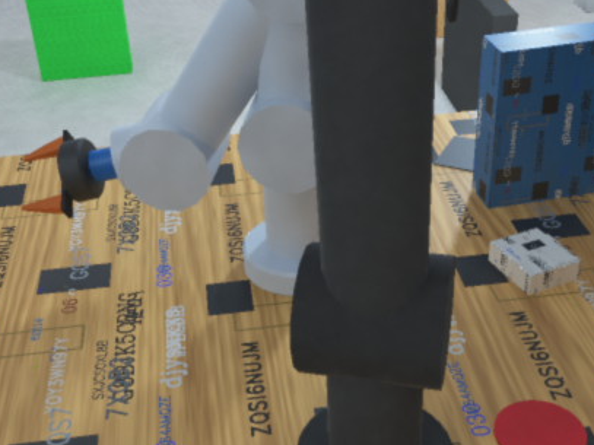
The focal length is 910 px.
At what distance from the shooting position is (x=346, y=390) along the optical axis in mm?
749

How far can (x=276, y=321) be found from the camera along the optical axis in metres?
1.050

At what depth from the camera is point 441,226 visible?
3.958 feet

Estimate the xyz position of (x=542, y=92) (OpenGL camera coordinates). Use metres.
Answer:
(0.311, 0.165, -1.161)

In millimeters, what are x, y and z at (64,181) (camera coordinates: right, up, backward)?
(-281, 49, -1096)

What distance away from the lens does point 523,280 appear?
107.4 centimetres

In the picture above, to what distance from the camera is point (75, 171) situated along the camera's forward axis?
1.091 meters

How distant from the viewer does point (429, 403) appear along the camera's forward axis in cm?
92.5

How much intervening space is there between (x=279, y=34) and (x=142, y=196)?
0.891ft

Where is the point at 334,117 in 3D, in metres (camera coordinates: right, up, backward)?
(0.025, 0.069, -0.598)

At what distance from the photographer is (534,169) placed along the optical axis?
1221 millimetres

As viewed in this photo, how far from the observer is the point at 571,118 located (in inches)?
46.89

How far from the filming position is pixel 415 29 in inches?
22.03
